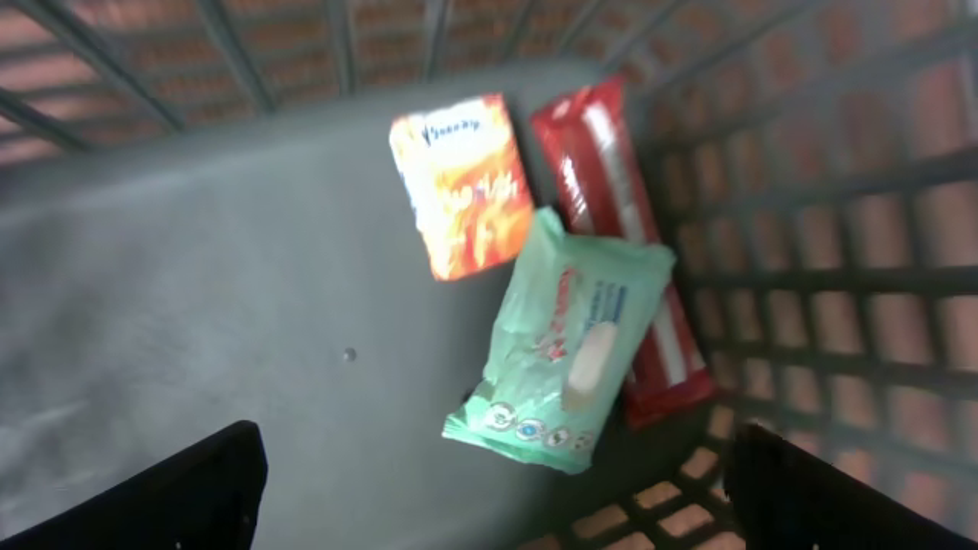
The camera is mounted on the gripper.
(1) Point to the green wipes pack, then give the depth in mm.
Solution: (573, 344), 231 millimeters
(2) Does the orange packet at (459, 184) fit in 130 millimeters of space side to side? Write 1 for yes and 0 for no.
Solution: 1
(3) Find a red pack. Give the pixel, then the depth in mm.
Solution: (604, 138), 251 millimeters
